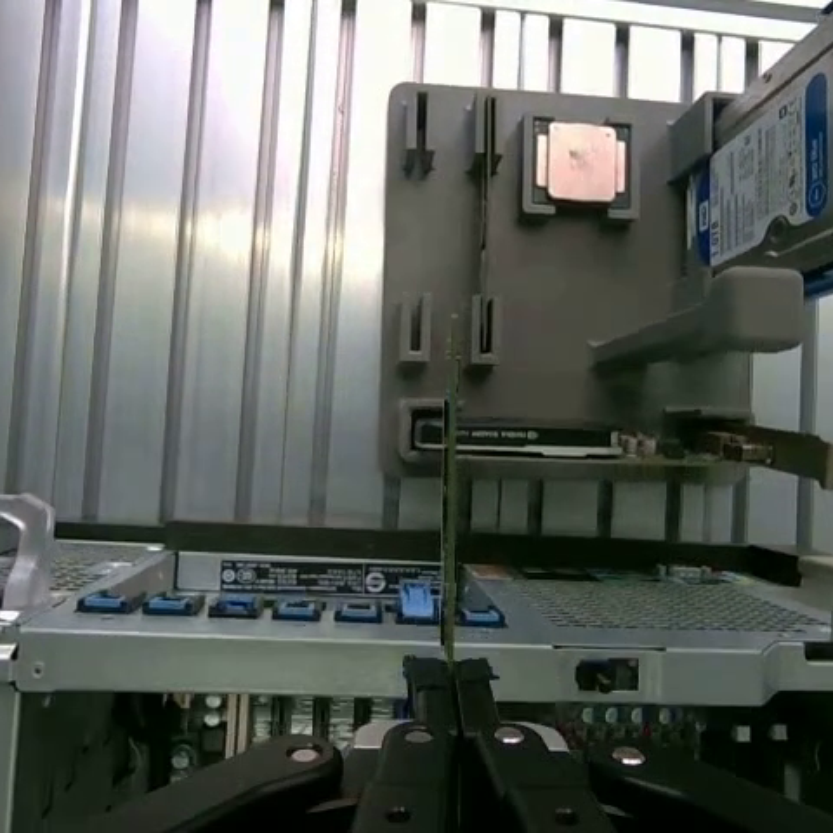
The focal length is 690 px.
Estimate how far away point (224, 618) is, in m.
0.22
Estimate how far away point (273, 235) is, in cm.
37.3
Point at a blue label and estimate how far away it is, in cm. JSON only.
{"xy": [819, 85], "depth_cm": 27.1}
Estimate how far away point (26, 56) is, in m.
0.36
